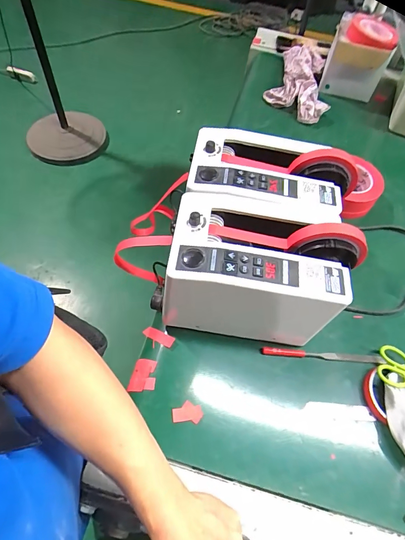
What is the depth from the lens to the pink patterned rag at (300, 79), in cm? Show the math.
Edge pixels: (308, 45), (278, 107)
True size across the line of sight ≈ 17.1 cm
Size in the image = √((308 - 278)² + (107 - 45)²) = 69 px
Focal length ≈ 330 px
Distance from the camera = focal length · true size / size in the image = 330 · 17.1 / 69 = 81.8 cm
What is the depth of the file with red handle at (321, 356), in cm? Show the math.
Edge pixels: (260, 351), (382, 359)
True size across the line of sight ≈ 17.6 cm
Size in the image = √((382 - 260)² + (359 - 351)²) = 122 px
Distance from the camera = focal length · true size / size in the image = 330 · 17.6 / 122 = 47.6 cm
